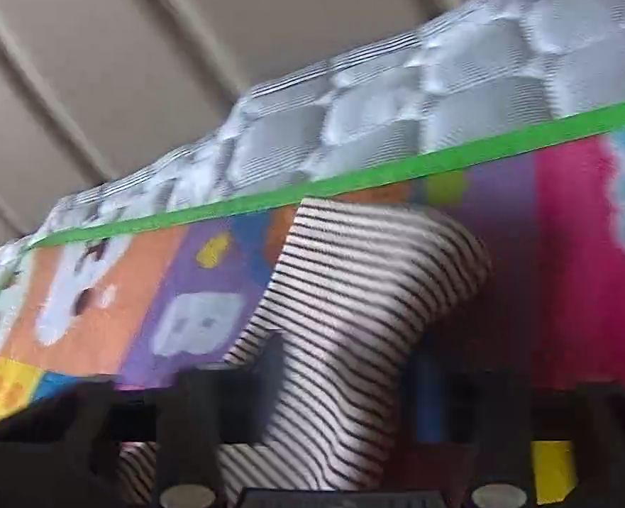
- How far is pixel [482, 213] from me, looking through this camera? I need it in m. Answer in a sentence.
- Pixel [482, 213] is at a depth of 0.175m.
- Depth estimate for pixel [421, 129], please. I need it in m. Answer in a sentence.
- The depth of pixel [421, 129] is 0.234m.
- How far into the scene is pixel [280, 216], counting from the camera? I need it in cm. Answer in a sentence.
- The camera sees pixel [280, 216] at a depth of 23.9cm.
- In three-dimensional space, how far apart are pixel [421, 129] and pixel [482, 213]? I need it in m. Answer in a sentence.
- The vector from pixel [421, 129] to pixel [482, 213] has a length of 0.074m.
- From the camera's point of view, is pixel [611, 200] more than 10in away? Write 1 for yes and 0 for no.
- 0
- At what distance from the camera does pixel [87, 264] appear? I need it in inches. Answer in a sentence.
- Measured from the camera, pixel [87, 264] is 13.5in away.
